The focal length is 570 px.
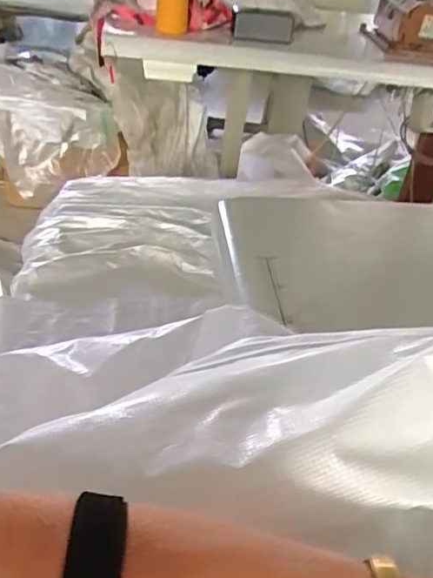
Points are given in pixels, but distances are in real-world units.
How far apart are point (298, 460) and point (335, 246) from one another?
0.443 m

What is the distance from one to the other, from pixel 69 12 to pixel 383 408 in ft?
7.562

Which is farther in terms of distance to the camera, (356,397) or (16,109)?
(16,109)

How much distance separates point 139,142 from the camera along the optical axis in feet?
5.799

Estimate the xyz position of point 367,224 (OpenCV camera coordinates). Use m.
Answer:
(0.179, -0.066, 0.715)

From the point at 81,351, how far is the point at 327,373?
444 mm

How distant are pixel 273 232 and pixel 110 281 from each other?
0.405 metres

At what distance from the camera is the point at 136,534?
204mm

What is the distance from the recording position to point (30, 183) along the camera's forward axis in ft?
5.878

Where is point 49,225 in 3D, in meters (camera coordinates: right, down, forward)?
(-0.310, -0.103, 1.088)

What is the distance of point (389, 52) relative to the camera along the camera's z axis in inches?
51.19

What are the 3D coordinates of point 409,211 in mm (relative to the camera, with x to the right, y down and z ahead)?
(230, -80, 722)

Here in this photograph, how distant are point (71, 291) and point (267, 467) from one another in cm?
71.3

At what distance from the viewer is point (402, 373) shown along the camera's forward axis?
29.9cm

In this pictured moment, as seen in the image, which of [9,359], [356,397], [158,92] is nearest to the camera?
[356,397]

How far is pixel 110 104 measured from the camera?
5.750 feet

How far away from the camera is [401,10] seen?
4.331 feet

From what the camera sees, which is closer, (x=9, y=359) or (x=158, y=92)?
(x=9, y=359)

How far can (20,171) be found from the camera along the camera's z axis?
1774 millimetres

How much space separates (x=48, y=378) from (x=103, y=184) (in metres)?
0.576

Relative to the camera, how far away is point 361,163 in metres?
2.441

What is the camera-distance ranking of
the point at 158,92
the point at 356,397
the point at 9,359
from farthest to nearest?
the point at 158,92
the point at 9,359
the point at 356,397

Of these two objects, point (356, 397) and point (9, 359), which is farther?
point (9, 359)
